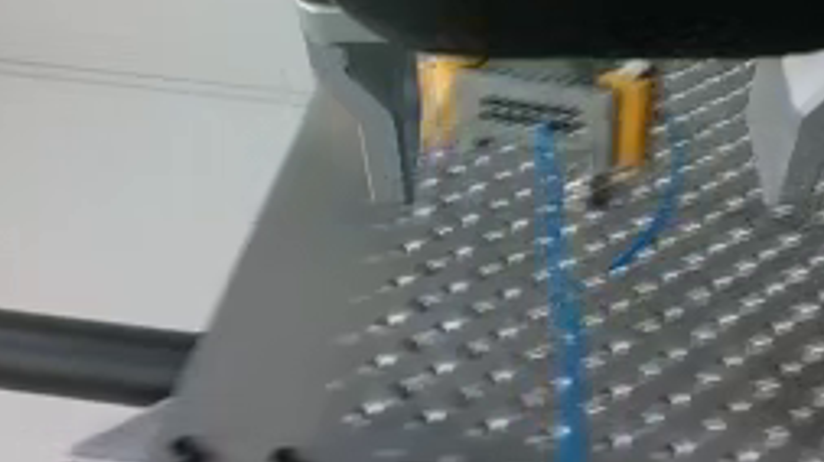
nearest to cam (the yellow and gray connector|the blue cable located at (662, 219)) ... The yellow and gray connector.
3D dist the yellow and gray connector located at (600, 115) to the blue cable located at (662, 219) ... 12.8 cm.
